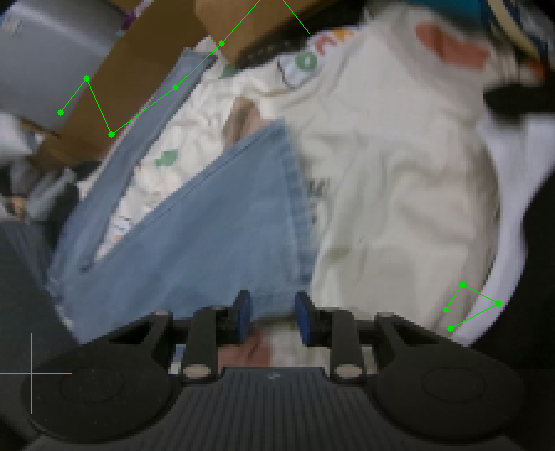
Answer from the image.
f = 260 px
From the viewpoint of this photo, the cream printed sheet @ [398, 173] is 18.9 centimeters away.
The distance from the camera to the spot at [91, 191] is 68.6 centimeters.
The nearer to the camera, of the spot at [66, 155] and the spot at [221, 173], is the spot at [221, 173].
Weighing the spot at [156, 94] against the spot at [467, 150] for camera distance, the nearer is the spot at [467, 150].
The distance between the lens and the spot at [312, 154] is 24.9 centimeters.
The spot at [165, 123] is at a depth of 49.1 centimeters.
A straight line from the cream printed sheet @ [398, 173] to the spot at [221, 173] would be 19.4 centimeters long.
